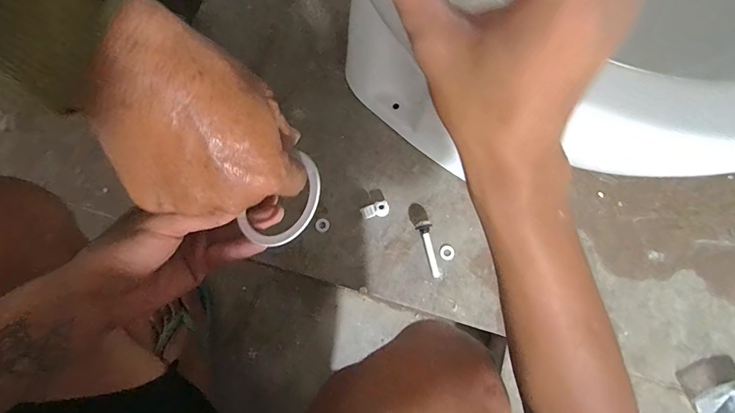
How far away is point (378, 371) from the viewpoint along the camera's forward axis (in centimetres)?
24.9

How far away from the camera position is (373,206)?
0.583 metres

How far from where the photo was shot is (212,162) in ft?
0.681

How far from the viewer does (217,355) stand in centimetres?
63.0

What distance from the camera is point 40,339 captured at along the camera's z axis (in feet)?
0.798

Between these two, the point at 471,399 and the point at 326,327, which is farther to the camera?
the point at 326,327

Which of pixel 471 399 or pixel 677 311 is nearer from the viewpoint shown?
pixel 471 399

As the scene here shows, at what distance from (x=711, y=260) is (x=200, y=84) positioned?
2.272ft

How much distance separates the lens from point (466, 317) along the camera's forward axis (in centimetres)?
55.3

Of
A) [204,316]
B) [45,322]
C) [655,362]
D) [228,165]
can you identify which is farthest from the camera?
[204,316]

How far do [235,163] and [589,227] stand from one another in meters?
0.550

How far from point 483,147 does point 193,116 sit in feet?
0.466

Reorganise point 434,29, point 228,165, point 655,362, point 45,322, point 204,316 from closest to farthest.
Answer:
point 434,29 → point 228,165 → point 45,322 → point 655,362 → point 204,316

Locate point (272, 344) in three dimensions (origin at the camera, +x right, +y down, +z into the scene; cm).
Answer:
(-15.6, 22.7, 63.9)

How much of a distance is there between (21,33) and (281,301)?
0.542 m

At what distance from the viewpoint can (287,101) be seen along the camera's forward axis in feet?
2.126

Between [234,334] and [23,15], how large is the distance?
0.566m

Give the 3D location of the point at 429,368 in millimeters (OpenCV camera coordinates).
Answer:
(38, 99, 236)

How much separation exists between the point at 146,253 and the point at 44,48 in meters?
0.132

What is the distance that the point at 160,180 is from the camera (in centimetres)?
21.3

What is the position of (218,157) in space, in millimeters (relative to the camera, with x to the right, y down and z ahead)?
(-79, -26, 207)

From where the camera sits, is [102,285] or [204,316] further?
[204,316]

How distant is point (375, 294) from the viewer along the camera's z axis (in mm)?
568
